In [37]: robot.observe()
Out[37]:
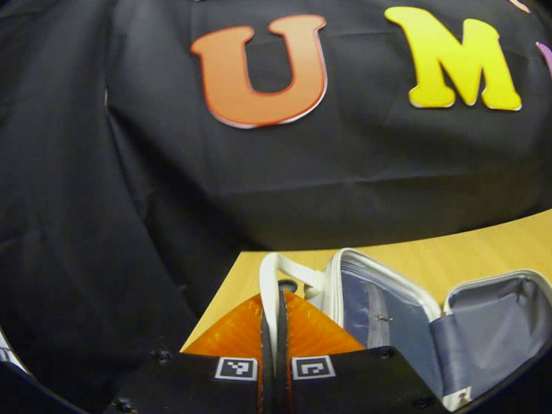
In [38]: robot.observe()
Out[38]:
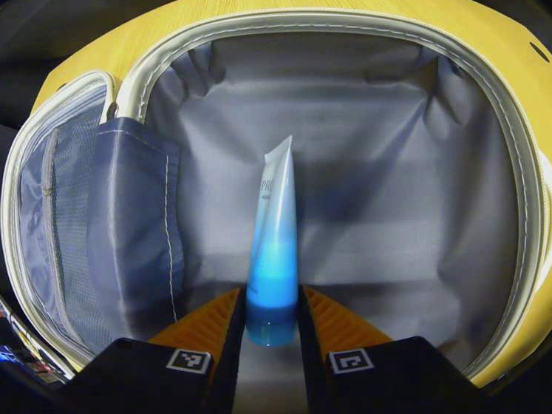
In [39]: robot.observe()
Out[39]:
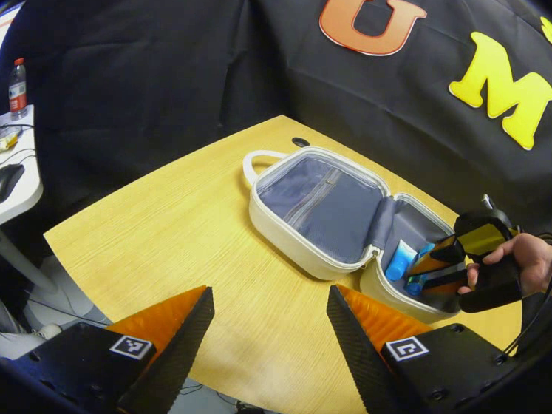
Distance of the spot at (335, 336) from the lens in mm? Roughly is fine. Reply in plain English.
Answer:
About 253 mm from the camera.
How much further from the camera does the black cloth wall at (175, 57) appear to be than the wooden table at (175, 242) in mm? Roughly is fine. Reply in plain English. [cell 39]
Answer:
207 mm farther.
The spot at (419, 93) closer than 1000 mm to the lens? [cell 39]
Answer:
Yes
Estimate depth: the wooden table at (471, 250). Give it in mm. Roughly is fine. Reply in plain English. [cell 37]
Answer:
I'd estimate 385 mm.
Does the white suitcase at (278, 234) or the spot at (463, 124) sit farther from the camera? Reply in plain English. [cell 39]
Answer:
The spot at (463, 124) is more distant.
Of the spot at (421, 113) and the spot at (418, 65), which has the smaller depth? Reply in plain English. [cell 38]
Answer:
It looks like the spot at (418, 65) is nearer.
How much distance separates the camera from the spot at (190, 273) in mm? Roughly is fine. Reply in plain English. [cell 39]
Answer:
262 mm.
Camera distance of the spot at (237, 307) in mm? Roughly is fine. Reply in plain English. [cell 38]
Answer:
117 mm, roughly.
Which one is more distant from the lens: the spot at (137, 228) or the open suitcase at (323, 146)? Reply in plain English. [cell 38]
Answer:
I think the open suitcase at (323, 146).
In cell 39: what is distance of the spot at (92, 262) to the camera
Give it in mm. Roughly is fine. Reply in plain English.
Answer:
Estimated at 217 mm.
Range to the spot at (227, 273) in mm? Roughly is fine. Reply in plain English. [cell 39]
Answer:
It's roughly 278 mm from the lens.
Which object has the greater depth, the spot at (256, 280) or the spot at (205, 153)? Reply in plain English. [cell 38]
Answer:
The spot at (205, 153), by depth.
